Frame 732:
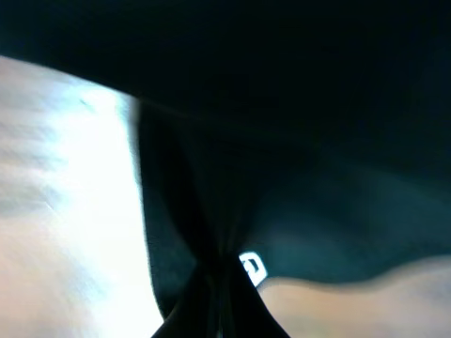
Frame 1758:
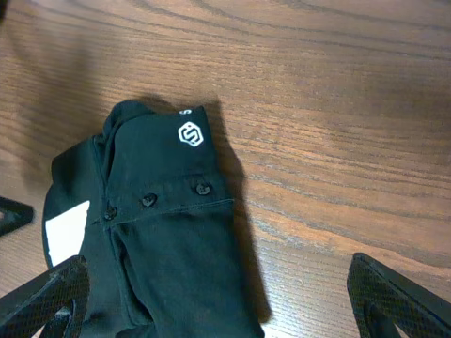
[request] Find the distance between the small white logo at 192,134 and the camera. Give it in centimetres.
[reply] 27.4 centimetres
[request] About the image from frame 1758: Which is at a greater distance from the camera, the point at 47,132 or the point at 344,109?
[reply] the point at 47,132
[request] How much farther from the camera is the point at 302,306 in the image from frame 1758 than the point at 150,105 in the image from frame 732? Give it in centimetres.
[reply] 18.8 centimetres
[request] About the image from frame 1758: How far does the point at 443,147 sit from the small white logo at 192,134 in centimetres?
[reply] 21.8 centimetres
